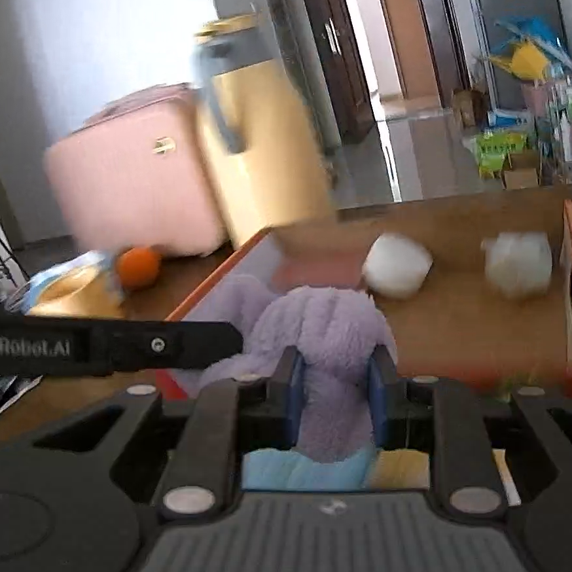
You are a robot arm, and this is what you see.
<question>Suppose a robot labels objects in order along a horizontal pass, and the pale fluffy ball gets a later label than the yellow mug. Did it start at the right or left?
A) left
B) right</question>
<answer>A)</answer>
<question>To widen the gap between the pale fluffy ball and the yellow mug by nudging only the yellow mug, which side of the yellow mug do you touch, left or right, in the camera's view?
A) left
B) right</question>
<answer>B)</answer>
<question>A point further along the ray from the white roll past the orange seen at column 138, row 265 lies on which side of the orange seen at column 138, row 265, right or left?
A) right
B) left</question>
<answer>B)</answer>
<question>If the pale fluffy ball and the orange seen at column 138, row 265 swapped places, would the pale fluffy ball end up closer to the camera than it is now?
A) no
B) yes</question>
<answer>A)</answer>
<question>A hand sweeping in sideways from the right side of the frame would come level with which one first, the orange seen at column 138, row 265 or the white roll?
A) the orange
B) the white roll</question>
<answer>B)</answer>
